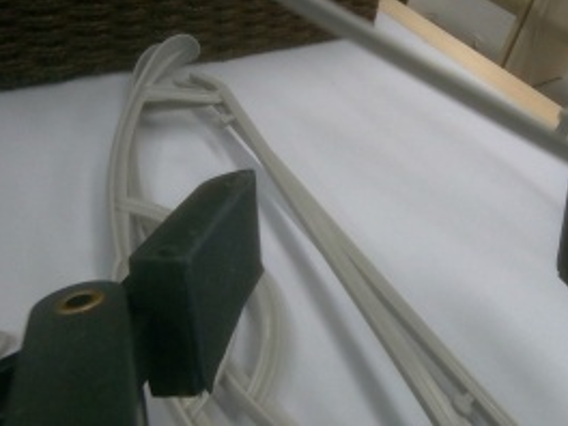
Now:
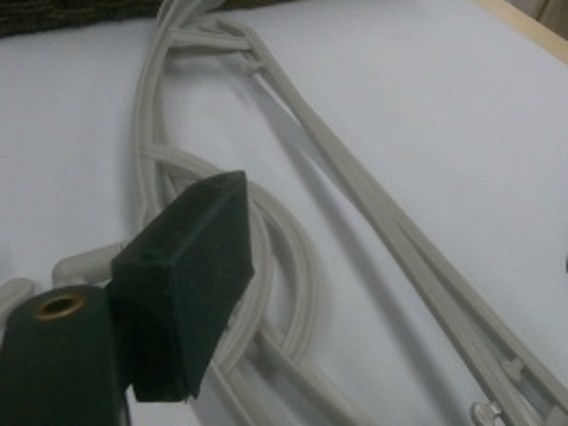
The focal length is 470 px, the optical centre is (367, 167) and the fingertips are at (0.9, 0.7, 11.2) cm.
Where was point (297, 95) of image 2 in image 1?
[266, 147]
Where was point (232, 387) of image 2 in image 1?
out of view
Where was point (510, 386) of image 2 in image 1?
[460, 418]
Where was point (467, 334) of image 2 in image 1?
[421, 371]
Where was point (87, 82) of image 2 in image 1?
[64, 137]
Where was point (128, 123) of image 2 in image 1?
[103, 177]
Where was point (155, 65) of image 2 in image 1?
[131, 119]
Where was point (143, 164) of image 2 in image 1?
[117, 217]
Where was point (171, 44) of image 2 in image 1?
[146, 98]
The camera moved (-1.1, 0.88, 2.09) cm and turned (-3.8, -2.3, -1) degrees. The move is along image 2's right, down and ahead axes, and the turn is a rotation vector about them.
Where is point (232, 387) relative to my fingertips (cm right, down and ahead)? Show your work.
In image 1: out of view, so can't triangulate
Depth ≈ 17.5 cm
Right of the camera = (x - centre x) · depth / focal length = (232 - 367) · 17.5 / 470 = -5.0 cm
Down from the camera = (y - centre y) · depth / focal length = (387 - 167) · 17.5 / 470 = 8.2 cm
Offset = (right, down, depth) - fingertips = (-5.0, 8.2, 17.5) - (0.9, 0.7, 11.2) = (-5.9, 7.5, 6.3) cm
If I closed now, would that point be between the fingertips? no
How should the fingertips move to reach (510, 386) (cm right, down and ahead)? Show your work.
In image 1: (460, 418)
Lens distortion: small
With the camera's turn undone = (460, 418) rotated by (3.8, 2.3, 1) degrees = (472, 383)
Shift in x = 472 - 510 = -38 px
Pixels from centre = 472 - 367 = 105 px
Depth = (focal length · move right - pixels from centre · move ahead) / shift = (470 · (-1.1) - 105 · 2.09) / (-38) = (-517 - 219.45) / (-38) = -736.45 / (-38) = 19.4 cm
Right of the camera = (x - centre x) · depth / focal length = (510 - 367) · 19.4 / 470 = 5.9 cm
Down from the camera = (y - centre y) · depth / focal length = (386 - 167) · 19.4 / 470 = 9.0 cm
Offset = (right, down, depth) - fingertips = (5.9, 9.0, 19.4) - (0.9, 0.7, 11.2) = (5.0, 8.3, 8.2) cm
If I closed now, would that point be between the fingertips? no
